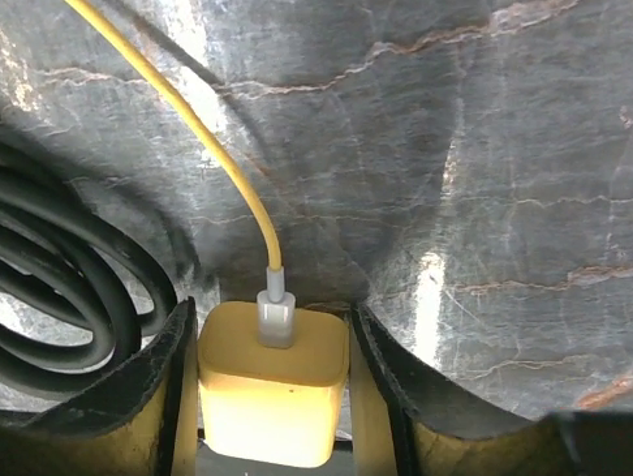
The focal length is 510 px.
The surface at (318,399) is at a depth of 5.3 in.
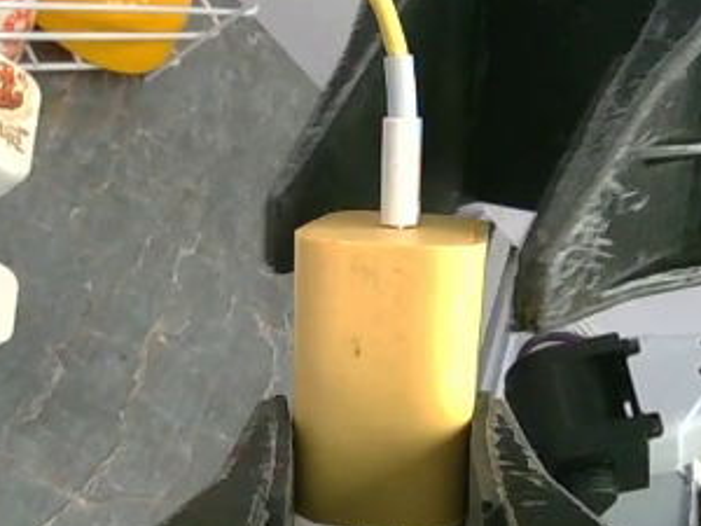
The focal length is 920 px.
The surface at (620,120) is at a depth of 5.4 in.
